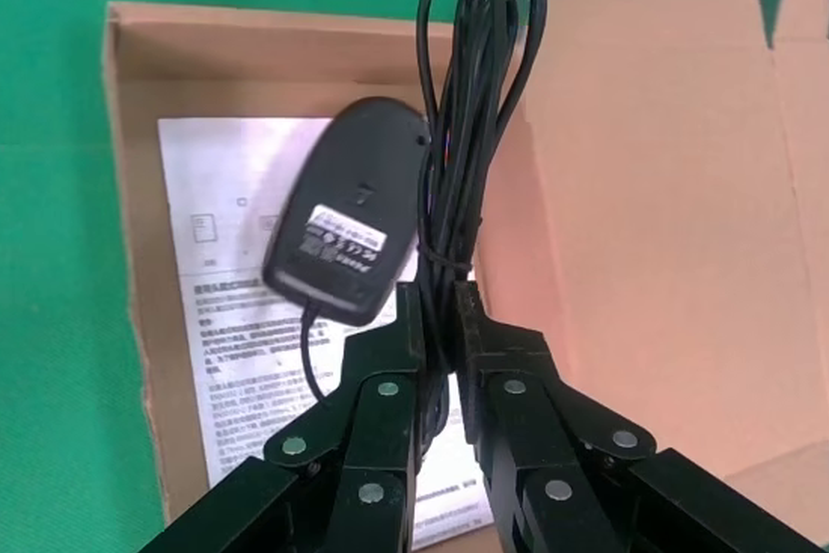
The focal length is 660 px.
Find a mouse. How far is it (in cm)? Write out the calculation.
Pixel: (347, 214)
Edge pixels: (312, 312), (402, 103)
Apparent size = sqrt((402 - 312)^2 + (312 - 103)^2) = 228 px
True size: about 10.5 cm
Depth = focal length * true size / apparent size = 660 * 10.5 / 228 = 30.4 cm
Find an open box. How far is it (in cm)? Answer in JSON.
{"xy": [131, 202], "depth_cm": 26.9}
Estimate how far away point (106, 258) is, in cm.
26.5
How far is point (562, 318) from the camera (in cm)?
29.3
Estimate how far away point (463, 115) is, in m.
0.134
